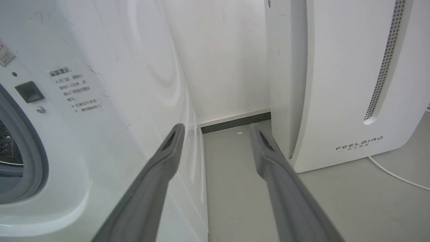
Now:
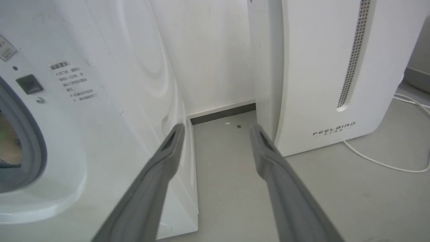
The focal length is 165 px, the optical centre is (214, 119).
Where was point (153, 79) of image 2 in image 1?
[164, 87]
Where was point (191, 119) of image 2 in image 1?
[202, 128]
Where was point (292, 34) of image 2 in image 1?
[318, 39]
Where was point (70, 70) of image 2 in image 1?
[71, 77]
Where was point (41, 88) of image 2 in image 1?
[41, 97]
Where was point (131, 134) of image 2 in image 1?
[138, 150]
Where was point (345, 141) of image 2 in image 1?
[370, 156]
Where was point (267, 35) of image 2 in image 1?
[288, 41]
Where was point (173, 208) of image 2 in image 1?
[181, 229]
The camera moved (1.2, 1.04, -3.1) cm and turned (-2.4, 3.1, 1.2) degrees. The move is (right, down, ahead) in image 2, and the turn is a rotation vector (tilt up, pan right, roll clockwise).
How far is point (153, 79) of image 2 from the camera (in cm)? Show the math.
In image 1: (164, 87)
Lens distortion: small
With the camera's turn undone = (164, 87) rotated by (2.4, -3.1, -1.2) degrees = (153, 80)
Shift in y = 80 - 79 = 1 px, too small to triangulate
Estimated depth ≈ 38.1 cm
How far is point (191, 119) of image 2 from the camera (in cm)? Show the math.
In image 1: (202, 128)
Lens distortion: small
With the camera's turn undone = (202, 128) rotated by (2.4, -3.1, -1.2) degrees = (193, 121)
Shift in x = 193 - 191 = 2 px, too small to triangulate
Estimated depth ≈ 83.7 cm
